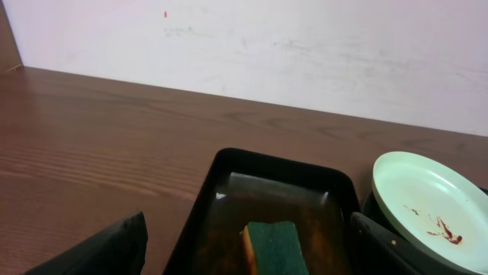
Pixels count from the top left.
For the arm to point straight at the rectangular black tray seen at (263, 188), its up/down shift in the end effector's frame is 0.148 m down.
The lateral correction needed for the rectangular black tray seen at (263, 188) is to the right.
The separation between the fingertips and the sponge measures 0.162 m.
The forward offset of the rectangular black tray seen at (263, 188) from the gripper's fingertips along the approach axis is 0.215 m.
